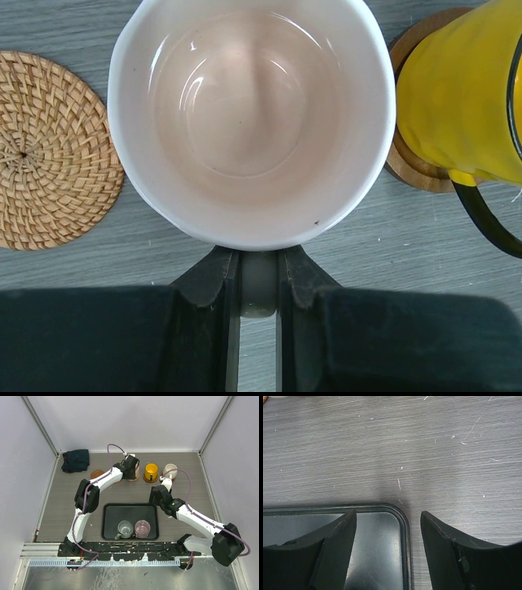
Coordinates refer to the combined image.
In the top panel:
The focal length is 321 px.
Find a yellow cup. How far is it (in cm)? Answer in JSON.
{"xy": [461, 90], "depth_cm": 12.9}
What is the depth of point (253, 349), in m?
0.222
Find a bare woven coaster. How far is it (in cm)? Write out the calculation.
Location: (49, 151)
Edges: (62, 66), (62, 243)
Apparent span = 243 - 66 = 177 px
Actual span ≈ 9.8 cm
Depth = focal length × actual span / apparent span = 321 × 9.8 / 177 = 17.8 cm
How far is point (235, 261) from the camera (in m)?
0.099
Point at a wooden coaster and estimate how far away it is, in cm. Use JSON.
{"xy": [410, 159], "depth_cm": 19.9}
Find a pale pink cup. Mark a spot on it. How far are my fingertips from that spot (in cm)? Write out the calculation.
Where the fingertips would meet: at (256, 233), depth ≈ 14.9 cm
Pale pink cup: at (251, 114), depth ≈ 13.1 cm
Forward = object depth - fingertip depth = 13.1 - 14.9 = -1.8 cm
Right of the fingertips ≈ -0.2 cm
Down from the fingertips ≈ -5.1 cm
Total distance = √(forward² + right² + down²) = √((-1.8)² + (-0.2)² + (-5.1)²) = 5.4 cm
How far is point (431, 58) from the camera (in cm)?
15.0
